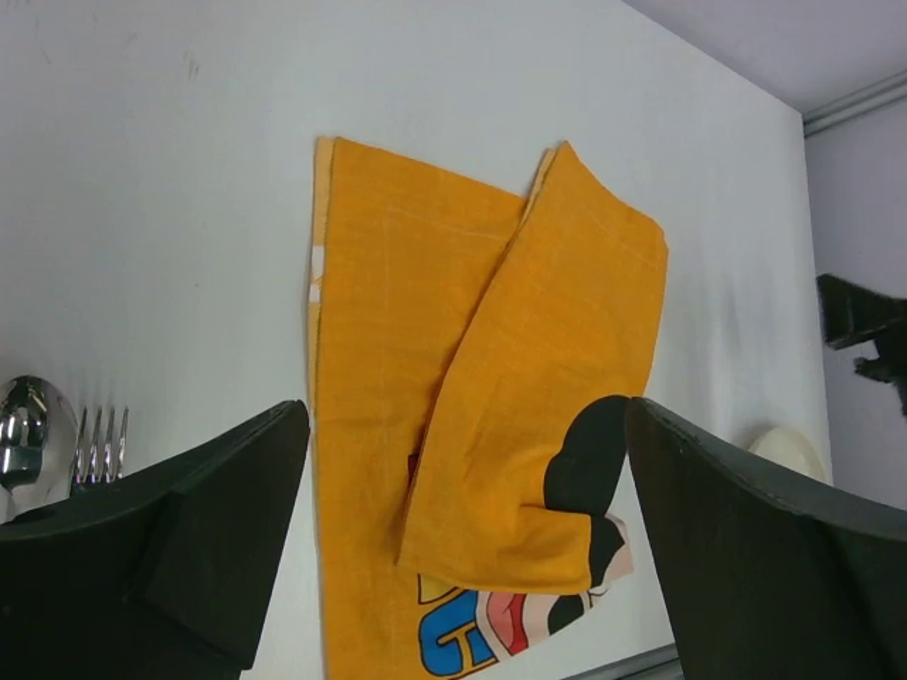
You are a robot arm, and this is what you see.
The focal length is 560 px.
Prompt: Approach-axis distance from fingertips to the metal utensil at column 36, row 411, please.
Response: 0.067 m

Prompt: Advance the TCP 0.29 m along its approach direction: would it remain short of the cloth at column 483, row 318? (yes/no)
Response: no

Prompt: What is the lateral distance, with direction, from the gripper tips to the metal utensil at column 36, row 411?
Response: left 0.215 m

